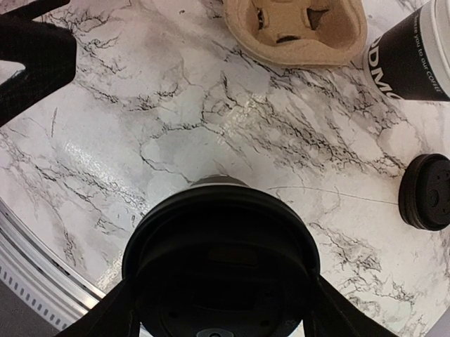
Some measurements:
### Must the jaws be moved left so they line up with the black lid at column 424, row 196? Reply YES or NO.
NO

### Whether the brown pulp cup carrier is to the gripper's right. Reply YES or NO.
YES

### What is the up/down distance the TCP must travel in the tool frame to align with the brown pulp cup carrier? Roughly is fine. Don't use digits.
up: eleven centimetres

